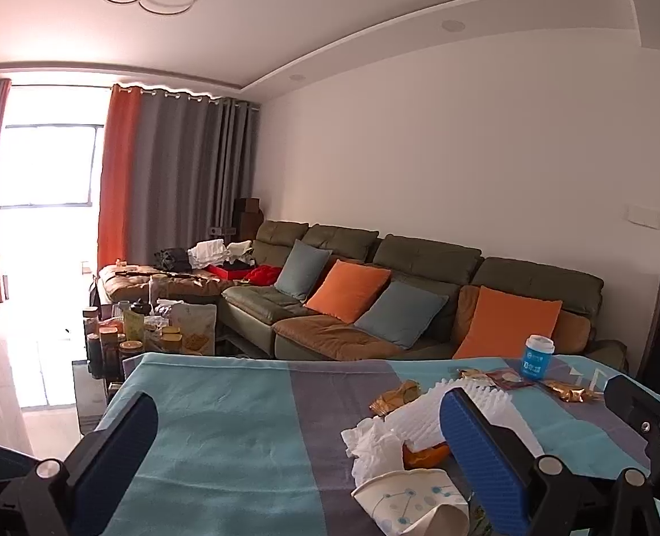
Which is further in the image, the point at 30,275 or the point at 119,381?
the point at 30,275

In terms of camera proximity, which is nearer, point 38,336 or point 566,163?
point 566,163

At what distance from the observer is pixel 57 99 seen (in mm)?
2523

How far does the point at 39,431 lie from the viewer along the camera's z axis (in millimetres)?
1024

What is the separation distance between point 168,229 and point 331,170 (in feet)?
6.133

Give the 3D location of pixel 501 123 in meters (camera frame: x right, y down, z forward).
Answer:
(1.039, -0.873, 1.799)

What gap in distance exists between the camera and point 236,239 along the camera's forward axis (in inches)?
145.62

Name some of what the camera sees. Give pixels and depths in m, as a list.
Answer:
- blue tablecloth [232,439]: 0.309 m

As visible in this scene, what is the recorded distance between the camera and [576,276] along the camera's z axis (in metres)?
1.387

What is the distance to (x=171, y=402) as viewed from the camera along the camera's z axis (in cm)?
34.8

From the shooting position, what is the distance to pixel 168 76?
2.904 m

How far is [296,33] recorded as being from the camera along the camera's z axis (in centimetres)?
228.8

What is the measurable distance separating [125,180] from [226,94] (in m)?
1.505

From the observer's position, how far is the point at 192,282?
7.867 feet

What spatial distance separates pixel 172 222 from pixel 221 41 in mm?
1984

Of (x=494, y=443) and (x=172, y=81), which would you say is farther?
(x=172, y=81)

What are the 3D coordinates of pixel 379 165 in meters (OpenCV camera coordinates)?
(0.383, -0.773, 2.552)

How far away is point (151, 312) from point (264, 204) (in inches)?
97.85
